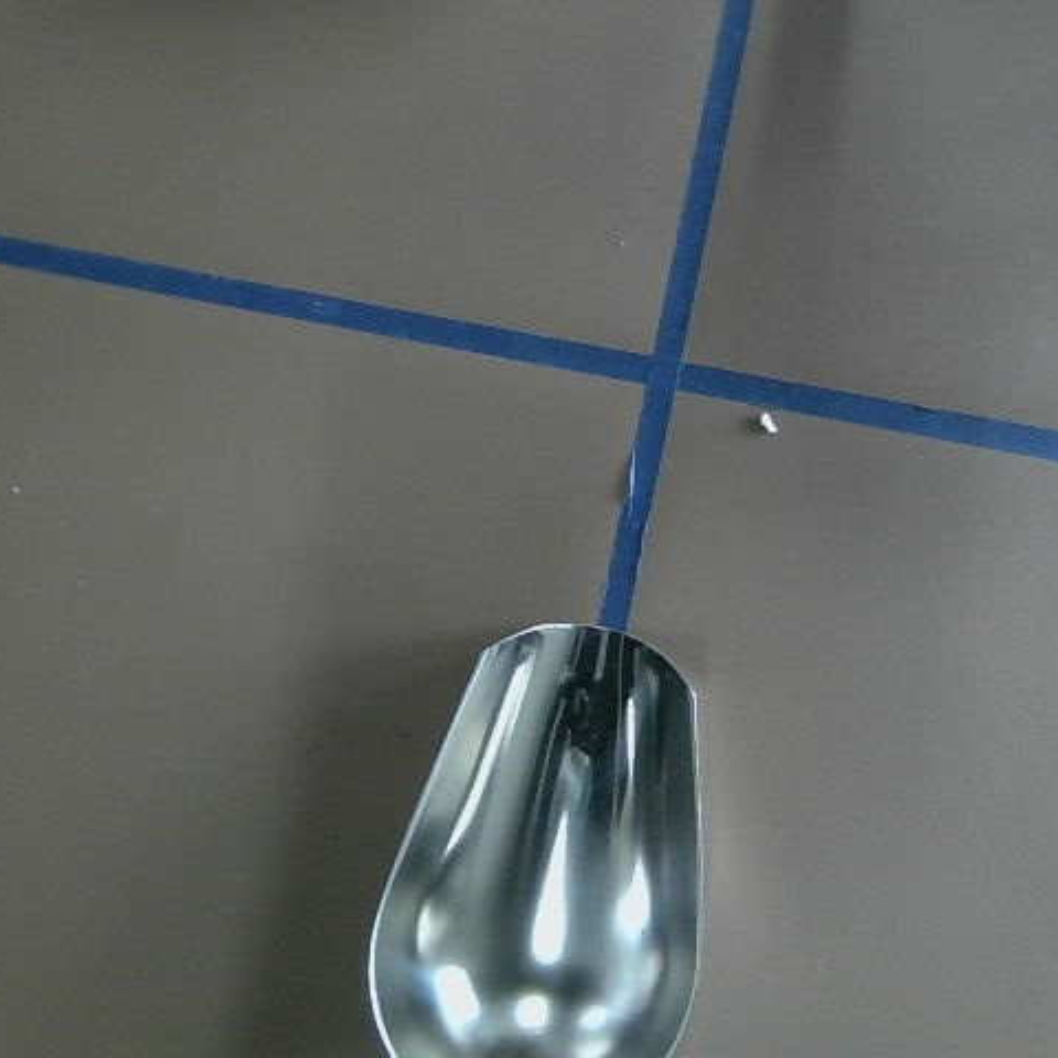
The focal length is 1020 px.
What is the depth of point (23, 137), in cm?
36.4
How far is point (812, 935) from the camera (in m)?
0.338
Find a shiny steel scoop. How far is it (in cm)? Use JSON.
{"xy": [536, 935], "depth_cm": 31.6}
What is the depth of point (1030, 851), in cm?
33.6
